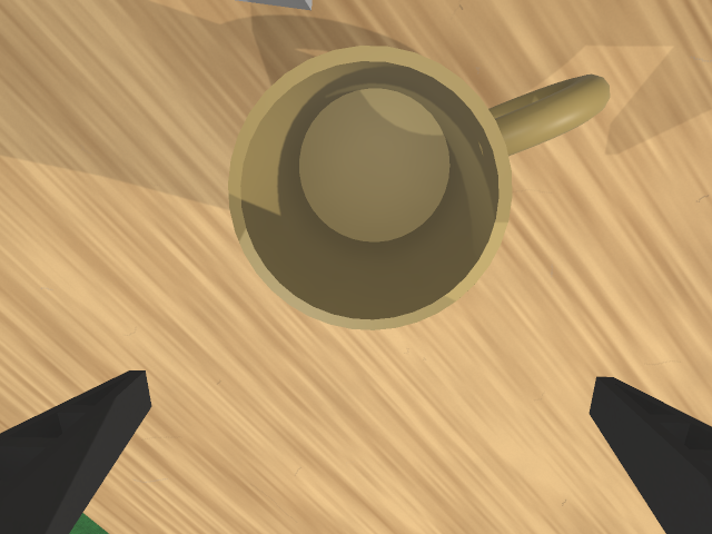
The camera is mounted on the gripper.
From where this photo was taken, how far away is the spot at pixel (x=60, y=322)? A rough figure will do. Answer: I'd estimate 21 cm.
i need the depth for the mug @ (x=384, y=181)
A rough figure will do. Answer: Roughly 18 cm from the viewpoint.
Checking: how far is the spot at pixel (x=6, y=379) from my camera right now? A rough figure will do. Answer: 22 cm.
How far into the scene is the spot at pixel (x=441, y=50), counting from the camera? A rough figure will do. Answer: That's 16 cm.
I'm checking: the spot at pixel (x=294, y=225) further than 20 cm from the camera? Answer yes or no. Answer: no
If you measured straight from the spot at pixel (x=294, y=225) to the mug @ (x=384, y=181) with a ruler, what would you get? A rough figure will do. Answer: My estimate is 5 cm.
